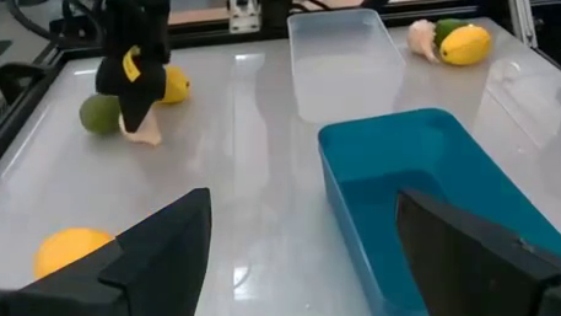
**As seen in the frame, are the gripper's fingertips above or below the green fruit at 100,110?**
Below.

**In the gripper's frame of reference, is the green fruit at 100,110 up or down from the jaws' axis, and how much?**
Down: 2.7 in.

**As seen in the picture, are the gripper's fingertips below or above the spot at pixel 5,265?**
Above.

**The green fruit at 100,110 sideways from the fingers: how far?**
Left: 8.4 in.

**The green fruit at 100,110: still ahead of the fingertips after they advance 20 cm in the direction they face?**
Yep.

